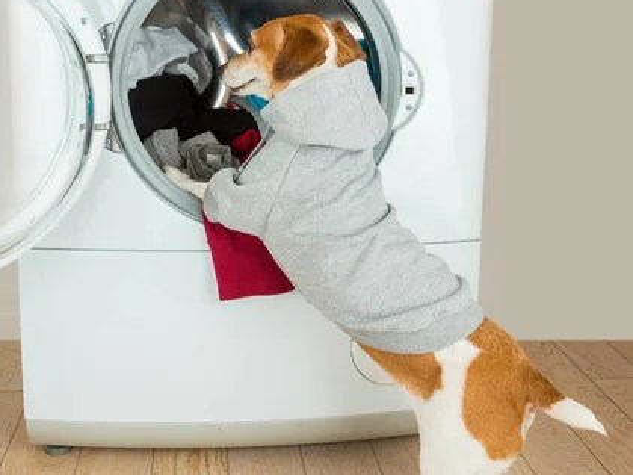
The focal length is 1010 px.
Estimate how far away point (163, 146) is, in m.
1.722
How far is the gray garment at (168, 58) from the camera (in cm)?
174.0
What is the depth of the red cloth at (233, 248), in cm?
160.7
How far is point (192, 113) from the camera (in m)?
1.777
